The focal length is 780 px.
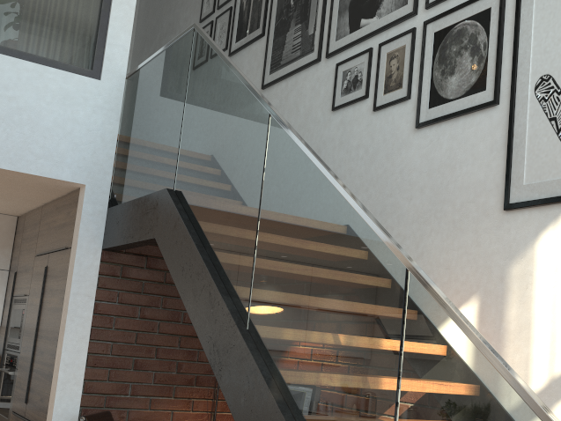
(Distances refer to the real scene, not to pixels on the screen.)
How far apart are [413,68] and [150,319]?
93.2 inches

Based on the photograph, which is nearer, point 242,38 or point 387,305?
point 387,305

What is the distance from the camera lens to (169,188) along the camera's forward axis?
4281 millimetres

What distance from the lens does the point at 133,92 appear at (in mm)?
5279

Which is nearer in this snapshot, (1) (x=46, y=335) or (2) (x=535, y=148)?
(2) (x=535, y=148)

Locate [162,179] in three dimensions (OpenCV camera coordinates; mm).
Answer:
(-662, -175, 4483)

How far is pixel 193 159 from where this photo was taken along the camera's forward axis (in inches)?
162

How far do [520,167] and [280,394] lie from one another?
1.59m

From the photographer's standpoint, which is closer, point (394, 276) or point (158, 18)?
point (394, 276)

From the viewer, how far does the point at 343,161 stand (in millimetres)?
5025

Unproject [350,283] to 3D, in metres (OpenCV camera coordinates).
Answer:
(0.24, 0.25, 2.64)

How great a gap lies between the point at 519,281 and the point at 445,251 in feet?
1.84

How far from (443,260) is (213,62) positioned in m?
1.57

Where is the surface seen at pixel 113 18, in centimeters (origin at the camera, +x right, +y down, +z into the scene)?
(-111, -128, 534)

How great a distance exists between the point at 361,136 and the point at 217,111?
1250 mm

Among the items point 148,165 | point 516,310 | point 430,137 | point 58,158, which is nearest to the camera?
point 516,310

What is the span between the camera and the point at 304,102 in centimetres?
564

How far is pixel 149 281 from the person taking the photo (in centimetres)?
527

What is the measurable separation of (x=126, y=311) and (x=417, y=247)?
2049 mm

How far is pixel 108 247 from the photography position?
5.03m

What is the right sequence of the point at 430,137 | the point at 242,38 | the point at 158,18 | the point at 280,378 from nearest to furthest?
the point at 280,378 < the point at 430,137 < the point at 242,38 < the point at 158,18

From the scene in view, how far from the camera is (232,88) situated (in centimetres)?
382

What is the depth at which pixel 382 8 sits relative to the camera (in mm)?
4911
